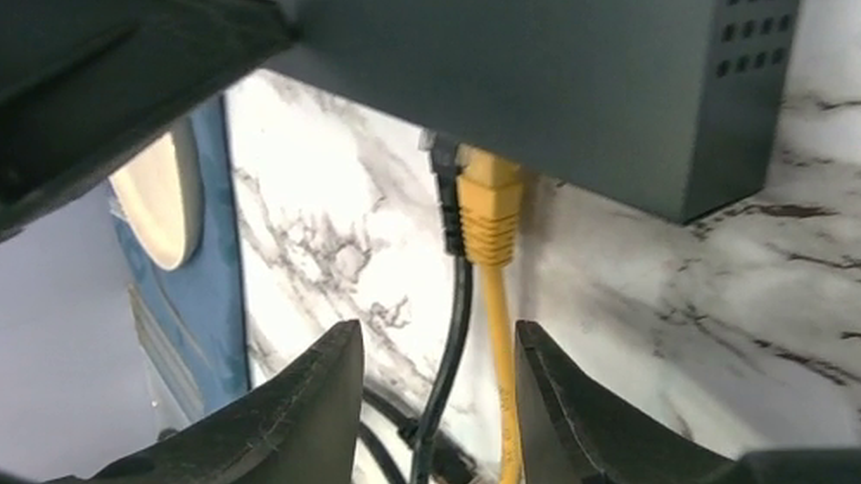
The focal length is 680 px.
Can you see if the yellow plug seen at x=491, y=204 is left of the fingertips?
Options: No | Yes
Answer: No
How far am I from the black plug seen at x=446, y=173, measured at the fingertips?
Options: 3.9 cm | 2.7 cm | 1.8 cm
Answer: 3.9 cm
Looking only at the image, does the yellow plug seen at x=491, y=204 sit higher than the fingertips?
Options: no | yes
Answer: yes
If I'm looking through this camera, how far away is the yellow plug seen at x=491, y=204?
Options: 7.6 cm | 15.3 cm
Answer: 15.3 cm
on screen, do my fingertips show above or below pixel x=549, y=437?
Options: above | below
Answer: above
